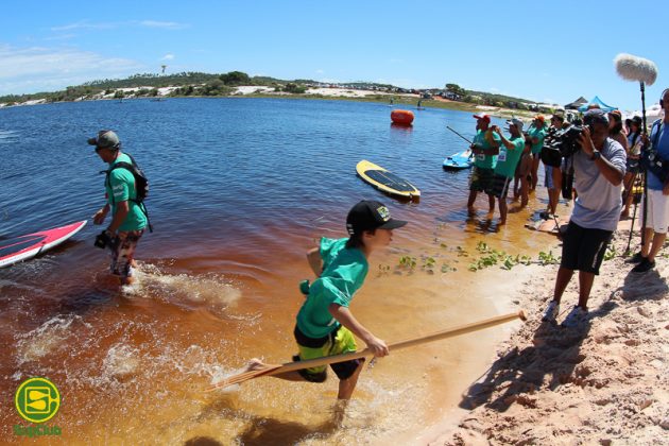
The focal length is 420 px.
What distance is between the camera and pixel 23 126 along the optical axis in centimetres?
3834

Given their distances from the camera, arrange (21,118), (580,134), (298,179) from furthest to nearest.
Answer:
(21,118) > (298,179) > (580,134)

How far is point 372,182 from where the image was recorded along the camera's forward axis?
15.2m

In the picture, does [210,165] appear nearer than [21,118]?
Yes

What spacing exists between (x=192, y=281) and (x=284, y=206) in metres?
5.34

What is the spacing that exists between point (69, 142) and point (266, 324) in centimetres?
2674

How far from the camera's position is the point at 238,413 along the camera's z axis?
4113 mm

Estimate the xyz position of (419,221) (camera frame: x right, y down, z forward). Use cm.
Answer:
(229, -4, 1115)

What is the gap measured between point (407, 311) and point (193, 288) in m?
3.53

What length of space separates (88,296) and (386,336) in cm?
480

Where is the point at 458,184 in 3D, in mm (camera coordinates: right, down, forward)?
(5030, -1576, 16953)

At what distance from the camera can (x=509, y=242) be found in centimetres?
907

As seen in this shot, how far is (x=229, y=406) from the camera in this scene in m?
4.23

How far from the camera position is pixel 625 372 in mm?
3342

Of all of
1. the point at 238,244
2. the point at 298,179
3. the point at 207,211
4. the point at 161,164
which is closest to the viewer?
the point at 238,244

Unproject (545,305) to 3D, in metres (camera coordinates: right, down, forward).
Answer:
(2.66, 1.04, 5.27)

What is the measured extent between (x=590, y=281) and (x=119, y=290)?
665 centimetres

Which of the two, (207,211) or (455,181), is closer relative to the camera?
(207,211)

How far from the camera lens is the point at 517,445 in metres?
3.11

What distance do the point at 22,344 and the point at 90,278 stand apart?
2062 mm

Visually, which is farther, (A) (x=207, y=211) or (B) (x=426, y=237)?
(A) (x=207, y=211)

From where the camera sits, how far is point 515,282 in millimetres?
6672

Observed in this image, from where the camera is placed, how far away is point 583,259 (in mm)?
4250
